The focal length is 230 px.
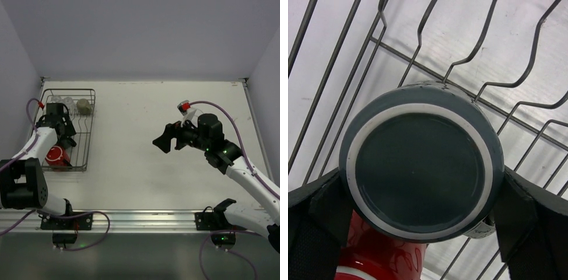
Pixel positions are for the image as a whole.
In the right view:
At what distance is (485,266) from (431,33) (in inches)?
9.30

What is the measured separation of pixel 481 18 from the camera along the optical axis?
0.631ft

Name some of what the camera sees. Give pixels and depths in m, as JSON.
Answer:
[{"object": "red mug", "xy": [382, 257], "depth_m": 0.135}, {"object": "upside-down dark green-black mug", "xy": [420, 163], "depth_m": 0.108}]

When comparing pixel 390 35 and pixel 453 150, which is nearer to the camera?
pixel 453 150

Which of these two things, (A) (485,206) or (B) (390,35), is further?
(B) (390,35)

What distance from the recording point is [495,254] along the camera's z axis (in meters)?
0.229

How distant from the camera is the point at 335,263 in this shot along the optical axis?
10.9 cm

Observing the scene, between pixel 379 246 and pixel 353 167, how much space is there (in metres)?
0.061

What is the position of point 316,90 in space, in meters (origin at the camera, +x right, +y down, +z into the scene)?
(-0.108, -0.048, 0.222)

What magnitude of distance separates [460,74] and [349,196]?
0.465ft

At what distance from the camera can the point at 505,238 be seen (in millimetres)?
111

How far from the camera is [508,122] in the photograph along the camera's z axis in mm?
207

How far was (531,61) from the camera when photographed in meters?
0.194

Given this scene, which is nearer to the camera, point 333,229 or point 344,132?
point 333,229

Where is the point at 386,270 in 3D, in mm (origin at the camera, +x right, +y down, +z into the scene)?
(-24, 75, 130)

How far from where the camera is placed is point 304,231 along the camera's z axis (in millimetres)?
85

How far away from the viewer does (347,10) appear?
20.4 centimetres

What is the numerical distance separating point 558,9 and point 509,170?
15.4 centimetres
